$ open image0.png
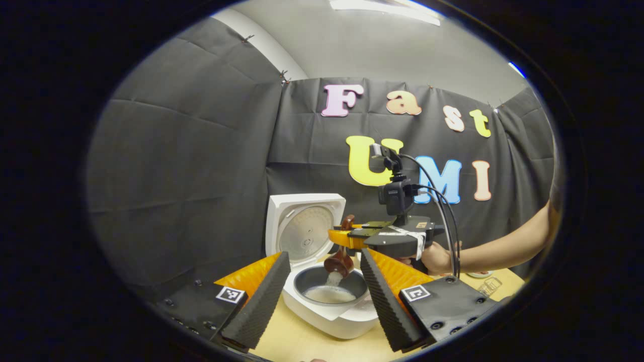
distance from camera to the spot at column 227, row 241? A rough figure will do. approx. 682 millimetres
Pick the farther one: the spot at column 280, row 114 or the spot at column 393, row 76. the spot at column 393, row 76
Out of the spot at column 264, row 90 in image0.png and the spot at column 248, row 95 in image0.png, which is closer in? the spot at column 248, row 95 in image0.png
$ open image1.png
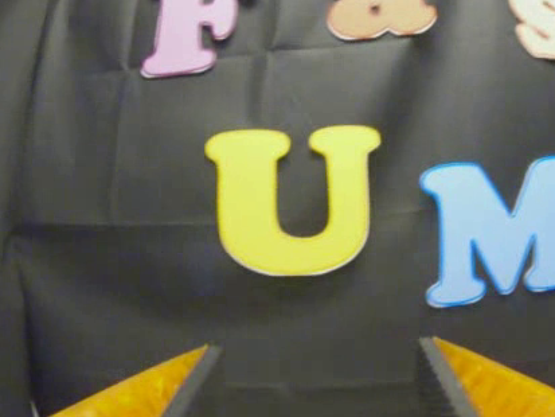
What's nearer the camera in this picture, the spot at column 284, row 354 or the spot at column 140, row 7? the spot at column 284, row 354
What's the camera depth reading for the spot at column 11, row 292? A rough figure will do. approx. 884 millimetres
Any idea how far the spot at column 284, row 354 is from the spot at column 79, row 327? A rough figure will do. approx. 462 millimetres
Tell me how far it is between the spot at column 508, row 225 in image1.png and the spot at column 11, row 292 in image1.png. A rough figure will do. approx. 1125 millimetres
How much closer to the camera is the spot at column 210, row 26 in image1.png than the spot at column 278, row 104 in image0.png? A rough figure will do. 163 millimetres
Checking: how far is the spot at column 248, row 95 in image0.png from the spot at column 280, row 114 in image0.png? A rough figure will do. approx. 325 millimetres
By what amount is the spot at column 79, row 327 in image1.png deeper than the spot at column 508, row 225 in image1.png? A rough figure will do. approx. 116 millimetres
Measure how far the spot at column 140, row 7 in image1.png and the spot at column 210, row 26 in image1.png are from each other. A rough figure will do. approx. 235 millimetres
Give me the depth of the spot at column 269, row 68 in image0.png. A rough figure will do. approx. 901 millimetres
